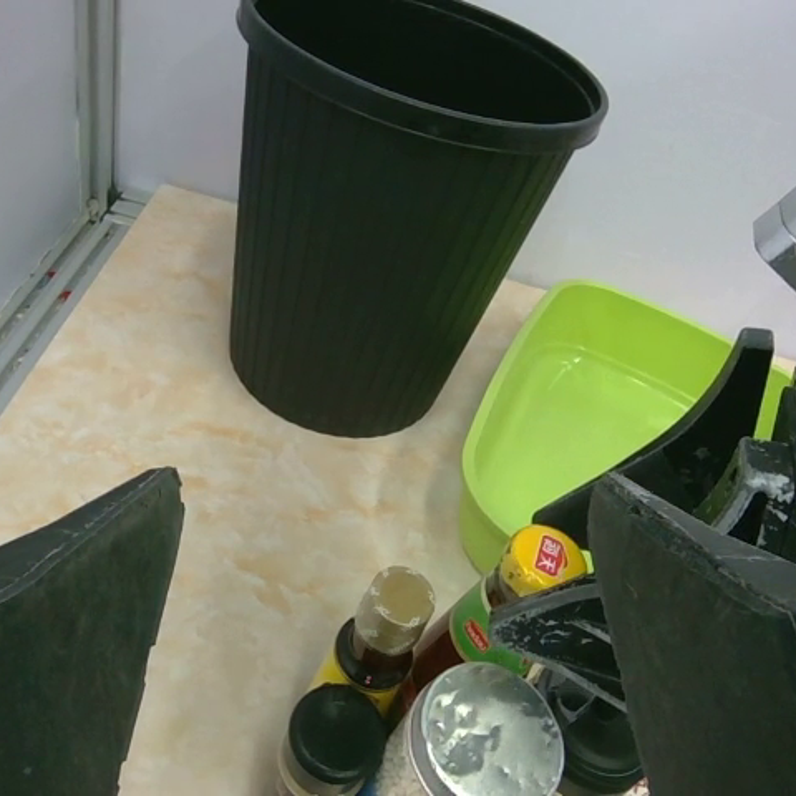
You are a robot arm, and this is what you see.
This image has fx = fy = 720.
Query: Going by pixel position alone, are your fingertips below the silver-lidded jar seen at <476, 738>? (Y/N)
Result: N.
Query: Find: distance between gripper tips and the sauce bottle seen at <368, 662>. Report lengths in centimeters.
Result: The gap is 18.4 cm.
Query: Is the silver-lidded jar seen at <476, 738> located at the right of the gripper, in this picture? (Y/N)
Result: Y
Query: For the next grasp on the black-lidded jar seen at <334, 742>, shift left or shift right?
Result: The answer is left.
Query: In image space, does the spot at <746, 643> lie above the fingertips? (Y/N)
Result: N.
